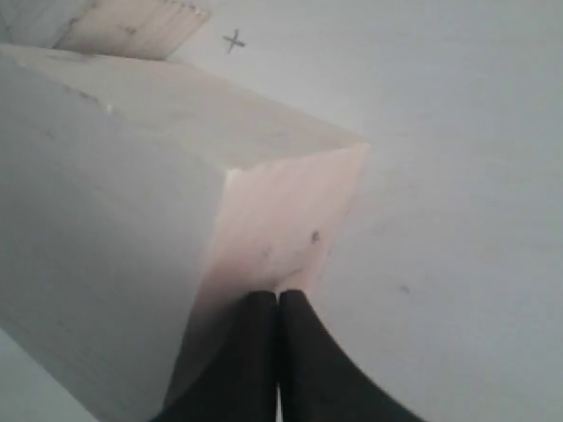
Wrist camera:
[request] Compute the depth of the spot at <287, 115> in camera coordinates.
[reply] 15.3 centimetres
[request] Compute the depth of the spot at <252, 14> in camera coordinates.
[reply] 16.4 centimetres
[request] Compute the depth of the spot at <162, 385> in camera coordinates.
[reply] 11.2 centimetres
